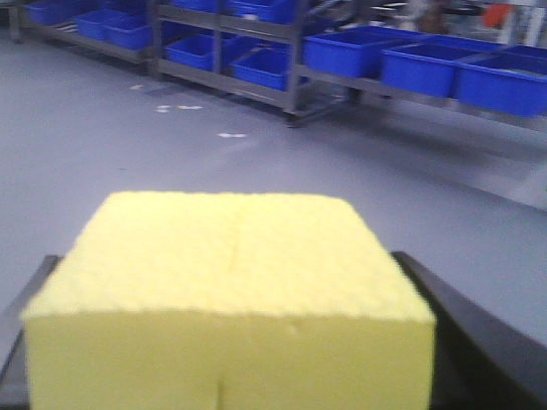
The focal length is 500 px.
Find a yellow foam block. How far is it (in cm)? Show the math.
Pixel: (231, 298)
Opposite edges: (30, 300), (425, 300)
Size in pixels = 425 - 30 = 395 px
Real size ≈ 6.3 cm
Distance from the camera = focal length × real size / size in pixels = 500 × 6.3 / 395 = 8.0 cm
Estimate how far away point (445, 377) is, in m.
0.09
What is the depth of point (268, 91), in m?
2.99
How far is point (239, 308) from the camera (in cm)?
7.4
